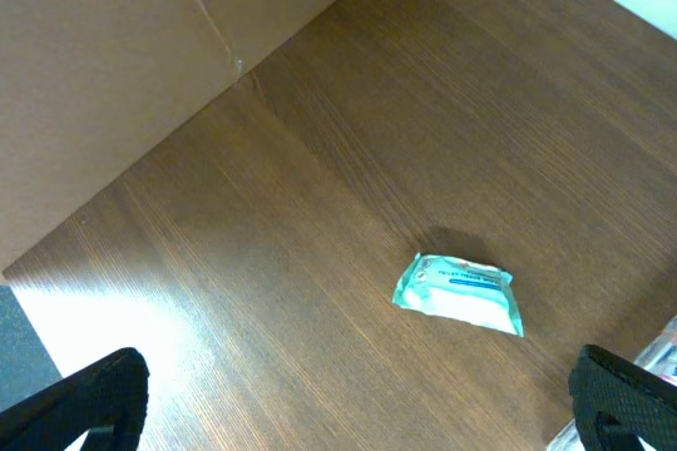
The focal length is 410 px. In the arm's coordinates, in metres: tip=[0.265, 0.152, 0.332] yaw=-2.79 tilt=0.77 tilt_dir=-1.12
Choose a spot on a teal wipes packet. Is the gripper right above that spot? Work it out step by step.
Teal wipes packet: at (455, 288)
Where the gripper would land: (403, 360)
Error right in the picture ≈ 0.052 m
Error up in the picture ≈ 0.067 m
Picture right, in the arm's axes = (cos(yaw), sin(yaw)) = (cos(-2.79), sin(-2.79)) = (-0.939, -0.344)
Picture up, in the arm's axes = (-sin(yaw), cos(yaw)) = (0.344, -0.939)
Move = error right · picture right + error up · picture up = 0.052 · (-0.939, -0.344) + 0.067 · (0.344, -0.939) = (-0.026, -0.081) m
New position = tip + move = (0.265, 0.152) + (-0.026, -0.081) = (0.239, 0.071) m
Length of the move = √((-0.026)² + (-0.081)²) = 0.085 m
Lined up (within 0.02 m)? 0.085 ≥ 0.02, so no
